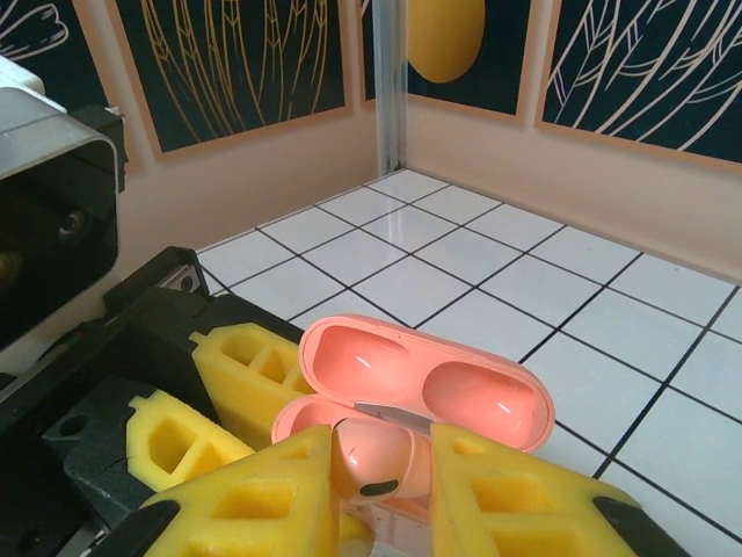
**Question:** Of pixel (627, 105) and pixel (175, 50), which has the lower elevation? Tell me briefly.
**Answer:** Pixel (627, 105) is lower.

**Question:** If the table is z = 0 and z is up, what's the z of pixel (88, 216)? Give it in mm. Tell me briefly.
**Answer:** It's 258 mm up.

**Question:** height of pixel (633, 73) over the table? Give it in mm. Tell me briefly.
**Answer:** It's 185 mm up.

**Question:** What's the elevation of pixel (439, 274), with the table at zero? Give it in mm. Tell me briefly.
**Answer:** Its height is 0 mm.

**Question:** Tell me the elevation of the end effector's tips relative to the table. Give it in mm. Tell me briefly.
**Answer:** The drop is 219 mm.

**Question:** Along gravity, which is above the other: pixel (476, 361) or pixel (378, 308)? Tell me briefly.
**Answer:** Pixel (476, 361) is higher.

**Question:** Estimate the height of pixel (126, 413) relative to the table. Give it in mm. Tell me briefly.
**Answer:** It's 215 mm up.

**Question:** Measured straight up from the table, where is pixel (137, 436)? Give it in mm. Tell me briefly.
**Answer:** Its height is 214 mm.

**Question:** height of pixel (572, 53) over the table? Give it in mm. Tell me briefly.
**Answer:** Its height is 200 mm.

